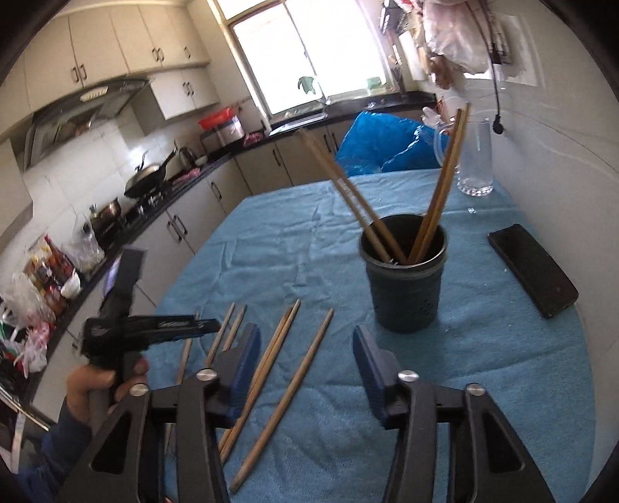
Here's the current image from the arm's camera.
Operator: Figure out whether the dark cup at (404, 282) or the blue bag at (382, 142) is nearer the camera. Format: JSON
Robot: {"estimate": "dark cup"}
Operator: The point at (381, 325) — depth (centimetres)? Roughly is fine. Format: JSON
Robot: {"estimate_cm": 25}
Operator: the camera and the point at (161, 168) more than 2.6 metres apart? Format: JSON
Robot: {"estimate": false}
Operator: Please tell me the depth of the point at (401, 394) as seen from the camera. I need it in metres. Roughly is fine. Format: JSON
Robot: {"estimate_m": 0.07}
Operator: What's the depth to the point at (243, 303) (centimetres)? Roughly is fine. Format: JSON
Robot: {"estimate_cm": 35}
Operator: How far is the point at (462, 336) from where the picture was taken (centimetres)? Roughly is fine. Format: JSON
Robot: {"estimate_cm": 20}
